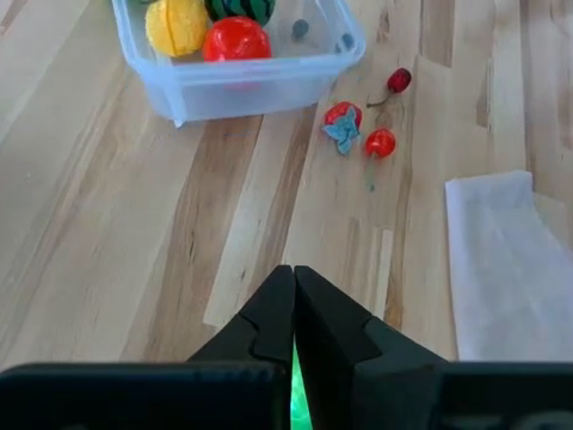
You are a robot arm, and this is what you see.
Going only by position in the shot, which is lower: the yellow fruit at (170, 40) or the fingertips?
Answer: In the shot, the fingertips appear lower than the yellow fruit at (170, 40).
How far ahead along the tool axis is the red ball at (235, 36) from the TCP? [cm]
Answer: 23.0 centimetres in the pointing direction.
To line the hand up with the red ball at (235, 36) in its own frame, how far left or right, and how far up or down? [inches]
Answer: Move 1.3 inches left and 3.4 inches up.
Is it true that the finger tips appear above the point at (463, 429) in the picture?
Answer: Yep.
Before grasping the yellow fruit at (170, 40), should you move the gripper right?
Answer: Nope
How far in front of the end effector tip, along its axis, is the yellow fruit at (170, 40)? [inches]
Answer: I'd say 9.3 inches.
